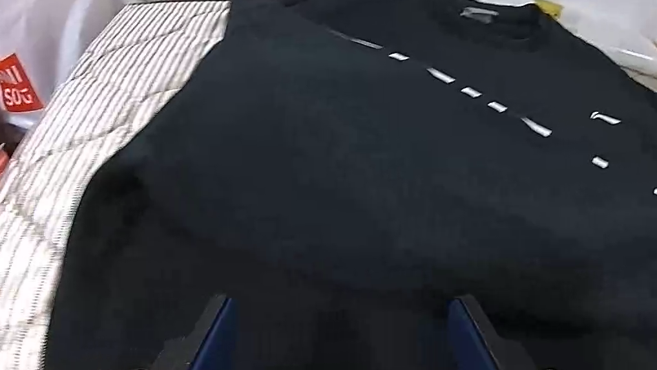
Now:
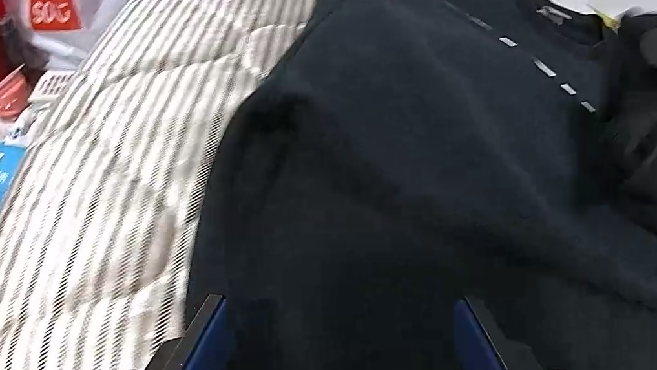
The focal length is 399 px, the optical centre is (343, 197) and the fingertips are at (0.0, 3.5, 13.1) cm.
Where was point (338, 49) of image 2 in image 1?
[196, 109]
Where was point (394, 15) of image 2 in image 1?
[268, 60]
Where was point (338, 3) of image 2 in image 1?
[211, 59]
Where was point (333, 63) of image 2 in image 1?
[187, 125]
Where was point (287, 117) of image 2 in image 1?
[130, 186]
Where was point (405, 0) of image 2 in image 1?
[284, 41]
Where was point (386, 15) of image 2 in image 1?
[259, 62]
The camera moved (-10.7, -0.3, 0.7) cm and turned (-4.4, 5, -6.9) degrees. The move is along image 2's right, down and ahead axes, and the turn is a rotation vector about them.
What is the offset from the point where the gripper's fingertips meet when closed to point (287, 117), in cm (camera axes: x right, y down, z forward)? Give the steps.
In image 1: (130, 186)
Lens distortion: too large to triangulate
Depth by eye ≈ 18.6 cm
Right of the camera = (x - centre x) * depth / focal length = (287 - 343) * 18.6 / 399 = -2.6 cm
Down from the camera = (y - centre y) * depth / focal length = (117 - 197) * 18.6 / 399 = -3.7 cm
Offset = (right, down, depth) - fingertips = (-2.6, -3.7, 18.6) - (0.0, 3.5, 13.1) = (-2.6, -7.2, 5.5) cm
Would closing now pinch that exact spot? no
